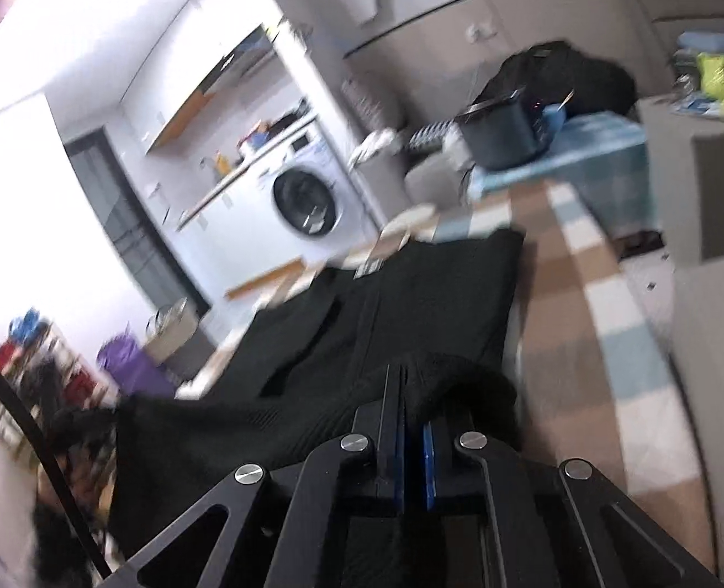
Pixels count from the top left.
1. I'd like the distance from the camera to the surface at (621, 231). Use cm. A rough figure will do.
78 cm
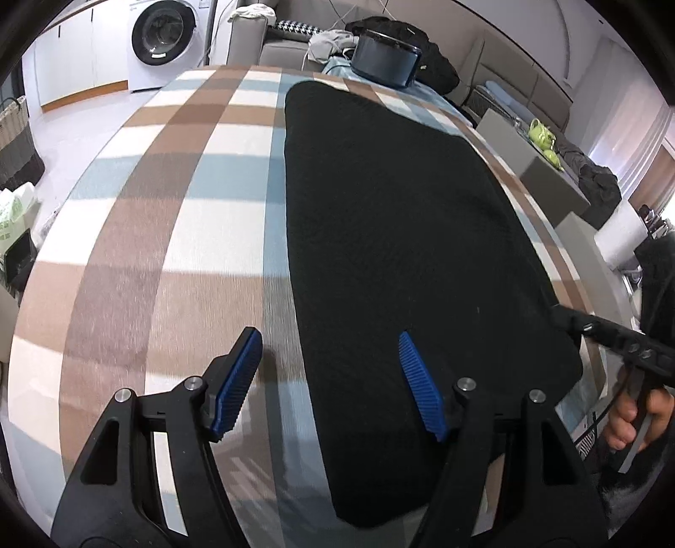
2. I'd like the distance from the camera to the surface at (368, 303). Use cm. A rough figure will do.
16 cm
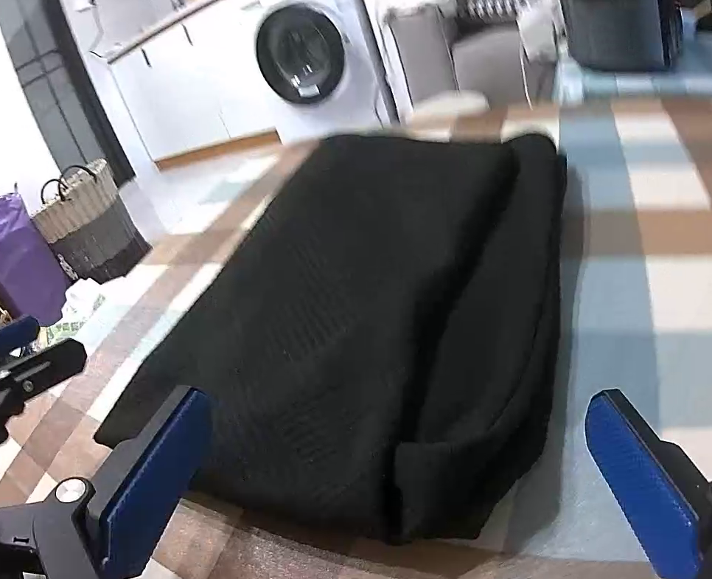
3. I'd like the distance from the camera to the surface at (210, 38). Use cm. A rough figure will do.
213 cm
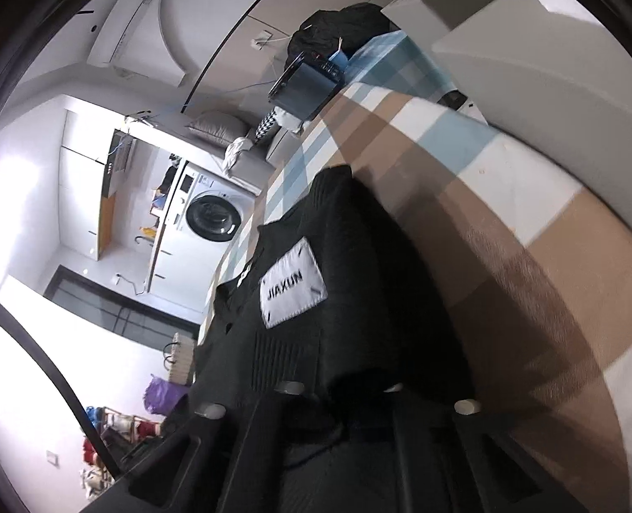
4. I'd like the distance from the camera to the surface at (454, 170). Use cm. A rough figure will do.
14 cm
